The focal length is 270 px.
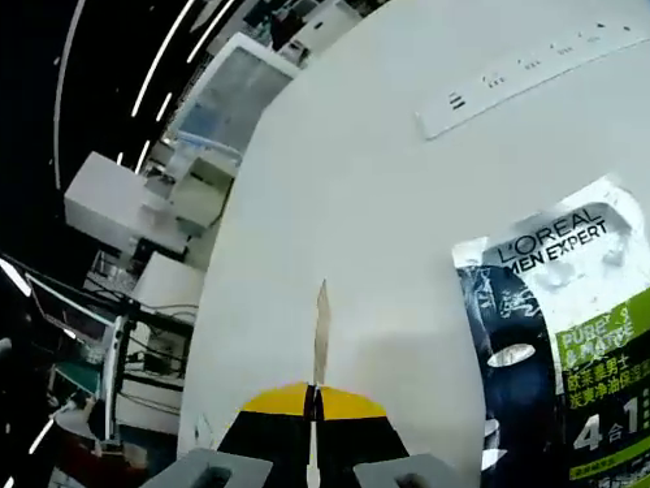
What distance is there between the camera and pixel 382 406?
5.47 inches

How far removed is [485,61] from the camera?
0.185 metres

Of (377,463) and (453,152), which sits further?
(453,152)

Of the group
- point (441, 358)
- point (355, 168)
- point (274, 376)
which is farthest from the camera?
point (355, 168)

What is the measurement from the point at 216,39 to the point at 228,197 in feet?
12.563

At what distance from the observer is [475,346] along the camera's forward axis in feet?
0.372

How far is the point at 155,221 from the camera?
12.109 ft

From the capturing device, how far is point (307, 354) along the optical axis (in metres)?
0.205

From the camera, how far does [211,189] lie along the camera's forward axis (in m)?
3.333

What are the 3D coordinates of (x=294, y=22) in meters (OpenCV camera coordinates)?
(-0.192, -1.621, 1.521)

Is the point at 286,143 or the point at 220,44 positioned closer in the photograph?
the point at 286,143

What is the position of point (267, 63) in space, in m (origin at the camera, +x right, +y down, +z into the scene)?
(-0.176, -0.588, 0.737)

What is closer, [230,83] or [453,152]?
[453,152]

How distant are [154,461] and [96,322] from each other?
1199mm

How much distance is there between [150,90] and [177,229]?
3.139 metres

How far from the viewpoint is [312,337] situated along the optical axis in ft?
0.687

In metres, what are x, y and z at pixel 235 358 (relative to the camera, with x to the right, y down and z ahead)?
(-0.101, 0.130, 0.283)

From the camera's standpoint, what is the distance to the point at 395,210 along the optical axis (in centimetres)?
20.3

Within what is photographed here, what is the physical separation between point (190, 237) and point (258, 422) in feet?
15.057

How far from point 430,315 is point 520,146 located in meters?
0.125

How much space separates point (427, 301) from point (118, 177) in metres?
4.850

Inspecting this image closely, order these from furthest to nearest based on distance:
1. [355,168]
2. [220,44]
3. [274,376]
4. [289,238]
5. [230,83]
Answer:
[220,44] → [230,83] → [289,238] → [355,168] → [274,376]

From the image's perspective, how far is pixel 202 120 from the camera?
2.665ft
